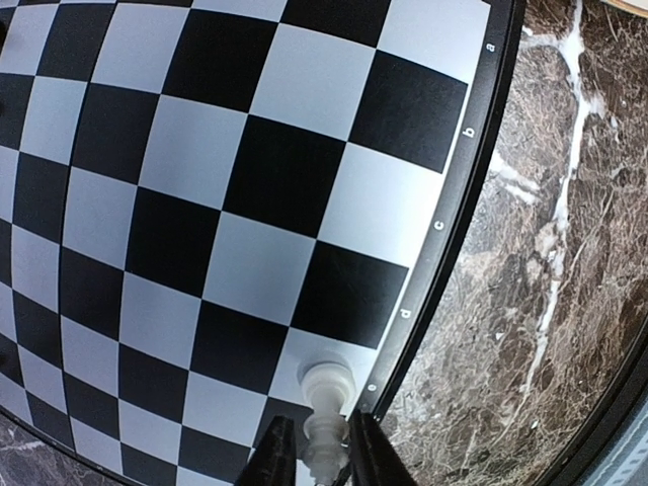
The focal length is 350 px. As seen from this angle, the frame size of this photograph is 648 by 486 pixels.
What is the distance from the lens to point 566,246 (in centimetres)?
12.2

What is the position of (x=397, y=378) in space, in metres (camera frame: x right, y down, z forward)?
(0.030, 0.049, 0.119)

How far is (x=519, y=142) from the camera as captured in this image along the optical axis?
11.4cm

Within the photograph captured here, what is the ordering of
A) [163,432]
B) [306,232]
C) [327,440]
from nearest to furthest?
[327,440], [306,232], [163,432]

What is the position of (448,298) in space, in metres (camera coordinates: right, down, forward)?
(0.052, 0.021, 0.129)

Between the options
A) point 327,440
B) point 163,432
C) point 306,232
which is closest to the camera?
point 327,440

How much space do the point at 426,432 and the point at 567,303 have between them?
0.090 m

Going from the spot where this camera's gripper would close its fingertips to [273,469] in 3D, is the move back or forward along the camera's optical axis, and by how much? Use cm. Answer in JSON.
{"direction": "back", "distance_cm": 2.9}

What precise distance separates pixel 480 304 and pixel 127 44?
0.545 feet

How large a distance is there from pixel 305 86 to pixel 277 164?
0.084 feet

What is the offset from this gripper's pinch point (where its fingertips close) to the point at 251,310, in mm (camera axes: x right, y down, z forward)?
(-24, -32, 22)

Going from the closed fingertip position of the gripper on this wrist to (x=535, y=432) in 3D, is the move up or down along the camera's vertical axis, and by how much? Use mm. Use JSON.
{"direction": "down", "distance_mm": 50}

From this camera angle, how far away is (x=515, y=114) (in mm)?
112

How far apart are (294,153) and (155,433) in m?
0.135

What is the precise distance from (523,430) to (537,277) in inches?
3.55

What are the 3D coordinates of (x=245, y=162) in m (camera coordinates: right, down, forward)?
(-0.021, -0.025, 0.104)

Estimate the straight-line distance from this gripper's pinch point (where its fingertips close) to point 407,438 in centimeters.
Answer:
7.9

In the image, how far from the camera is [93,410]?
130 millimetres

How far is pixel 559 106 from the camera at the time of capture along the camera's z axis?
0.360 ft

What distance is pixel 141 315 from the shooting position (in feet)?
0.383

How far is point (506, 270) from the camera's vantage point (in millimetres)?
126

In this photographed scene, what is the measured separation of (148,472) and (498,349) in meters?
0.182

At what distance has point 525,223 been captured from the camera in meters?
0.121

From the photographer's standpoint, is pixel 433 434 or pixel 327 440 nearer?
pixel 327 440

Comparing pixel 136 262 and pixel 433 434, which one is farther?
pixel 433 434

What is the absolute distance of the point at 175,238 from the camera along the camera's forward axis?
110mm
